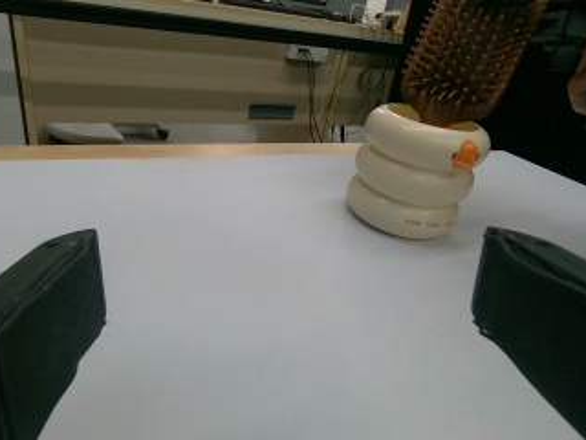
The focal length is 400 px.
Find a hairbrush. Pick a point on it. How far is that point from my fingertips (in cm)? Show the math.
Where the fingertips would meet: pixel (279, 246), depth ≈ 11.4 cm
Hairbrush: pixel (464, 55), depth ≈ 32.5 cm
Ahead = object depth - fingertip depth = 32.5 - 11.4 = 21.1 cm
Right of the fingertips ≈ 17.0 cm
Down from the fingertips ≈ -14.3 cm
Distance = √(ahead² + right² + down²) = √(21.1² + 17.0² + (-14.3)²) = 30.6 cm
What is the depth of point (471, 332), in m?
0.252
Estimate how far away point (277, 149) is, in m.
0.564
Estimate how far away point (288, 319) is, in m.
0.240
